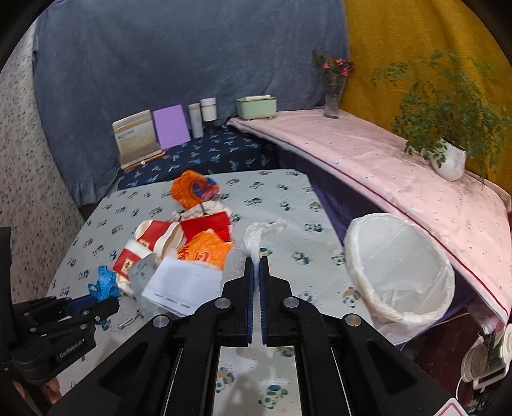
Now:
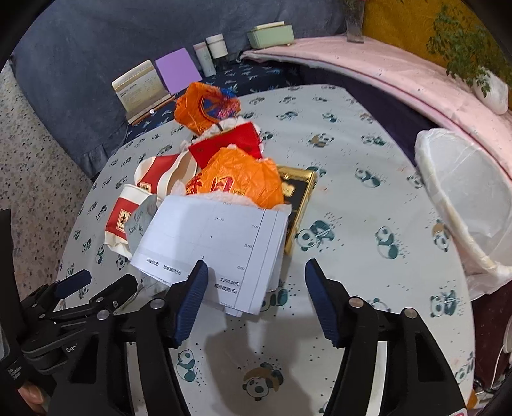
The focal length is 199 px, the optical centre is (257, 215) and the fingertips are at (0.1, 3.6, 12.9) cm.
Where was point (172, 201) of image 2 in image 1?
[169, 263]
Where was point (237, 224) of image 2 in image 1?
[212, 279]
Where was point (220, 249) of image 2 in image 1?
[200, 293]
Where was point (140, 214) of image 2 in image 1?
[144, 265]
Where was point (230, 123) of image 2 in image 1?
[210, 205]
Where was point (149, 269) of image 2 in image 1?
[155, 299]
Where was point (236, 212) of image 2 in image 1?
[211, 273]
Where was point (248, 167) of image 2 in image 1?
[219, 248]
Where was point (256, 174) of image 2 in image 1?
[223, 253]
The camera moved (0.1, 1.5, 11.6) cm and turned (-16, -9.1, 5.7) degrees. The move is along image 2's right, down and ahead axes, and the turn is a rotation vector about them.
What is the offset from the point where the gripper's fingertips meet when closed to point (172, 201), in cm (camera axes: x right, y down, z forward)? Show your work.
In image 1: (169, 263)
Lens distortion: too large to triangulate
Estimated depth ≈ 16.5 cm
Right of the camera ≈ -7.6 cm
Down from the camera ≈ -1.3 cm
From the fingertips = (right, down, depth) - fingertips = (-7.6, -1.3, 16.5) - (0.1, 3.6, 12.9) = (-7.7, -4.9, 3.6) cm
If I closed now, would that point be between the fingertips? no
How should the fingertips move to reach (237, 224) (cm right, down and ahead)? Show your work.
In image 1: (212, 279)
Lens distortion: too large to triangulate
Estimated depth ≈ 14.4 cm
Right of the camera = (x - centre x) × depth / focal length = (237 - 257) × 14.4 / 199 = -1.4 cm
Down from the camera = (y - centre y) × depth / focal length = (224 - 215) × 14.4 / 199 = 0.7 cm
From the fingertips = (right, down, depth) - fingertips = (-1.4, 0.7, 14.4) - (0.1, 3.6, 12.9) = (-1.5, -2.9, 1.5) cm
If I closed now, would that point be between the fingertips? no
